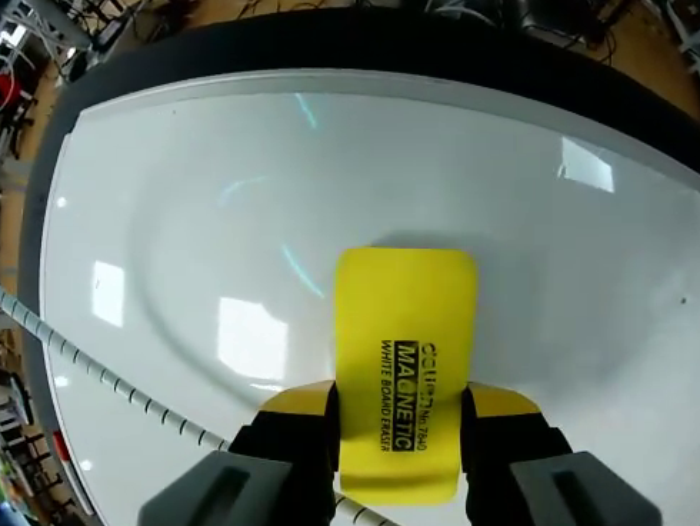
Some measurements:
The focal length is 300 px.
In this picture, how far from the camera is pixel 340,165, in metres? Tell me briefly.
The z-distance from the camera to pixel 340,165 is 0.132 metres.
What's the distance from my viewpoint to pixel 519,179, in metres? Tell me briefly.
Pixel 519,179 appears at a camera distance of 0.120 metres.
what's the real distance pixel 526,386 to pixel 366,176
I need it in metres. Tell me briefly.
Pixel 526,386 and pixel 366,176 are 0.124 metres apart.
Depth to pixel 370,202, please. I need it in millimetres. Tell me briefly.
Along the camera's viewing axis, pixel 370,202 is 129 millimetres out.
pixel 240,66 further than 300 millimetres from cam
No.
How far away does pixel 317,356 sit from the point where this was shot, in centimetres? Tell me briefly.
The z-distance from the camera to pixel 317,356 is 13.0 centimetres.
